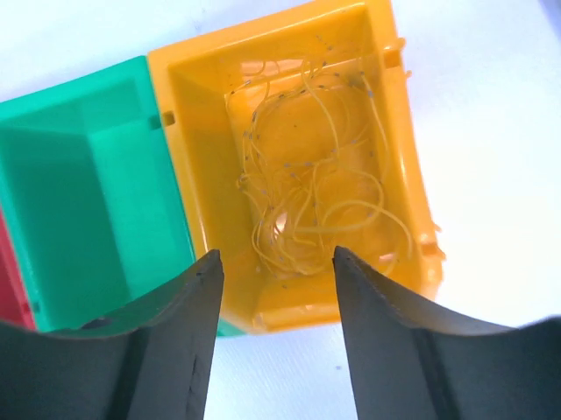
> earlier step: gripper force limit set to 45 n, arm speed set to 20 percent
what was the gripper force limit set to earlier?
45 n
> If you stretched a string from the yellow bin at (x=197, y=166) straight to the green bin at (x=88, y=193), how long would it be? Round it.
13 centimetres.
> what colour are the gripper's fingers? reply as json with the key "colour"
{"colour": "black"}
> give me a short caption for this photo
a gripper reaches over a few colourful bins on a white surface, one of them with thin stringy loops inside.
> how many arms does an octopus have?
an octopus has eight arms.
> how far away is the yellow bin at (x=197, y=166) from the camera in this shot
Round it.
18 centimetres.
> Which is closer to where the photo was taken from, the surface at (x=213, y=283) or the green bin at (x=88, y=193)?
The surface at (x=213, y=283).
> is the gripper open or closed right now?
it's open
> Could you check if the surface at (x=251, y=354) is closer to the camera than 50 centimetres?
Yes.
